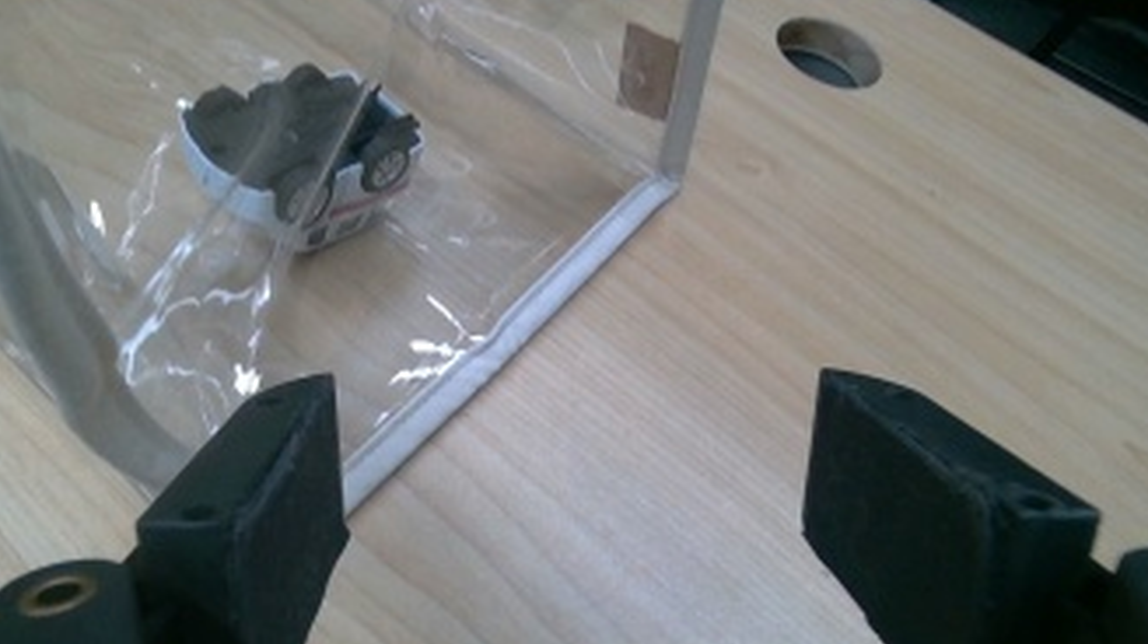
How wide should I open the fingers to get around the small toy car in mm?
approx. 49 millimetres

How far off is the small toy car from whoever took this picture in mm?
approx. 197 millimetres

